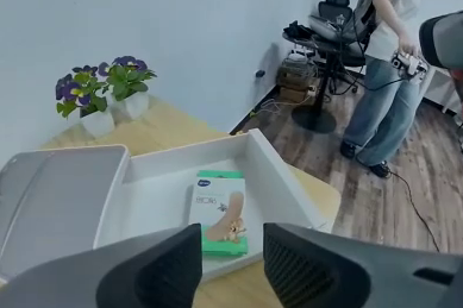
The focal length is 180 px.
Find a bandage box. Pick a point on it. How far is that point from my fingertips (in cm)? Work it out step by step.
Where the fingertips would meet: pixel (239, 220), depth ≈ 11.0 cm
Bandage box: pixel (217, 208), depth ≈ 21.0 cm
Forward = object depth − fingertip depth = 21.0 − 11.0 = 10.0 cm
Right of the fingertips ≈ -2.0 cm
Down from the fingertips ≈ 3.3 cm
Total distance = √(forward² + right² + down²) = √(10.0² + (-2.0)² + 3.3²) = 10.7 cm
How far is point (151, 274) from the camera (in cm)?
5.3
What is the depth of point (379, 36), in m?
0.708
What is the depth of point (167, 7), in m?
0.524
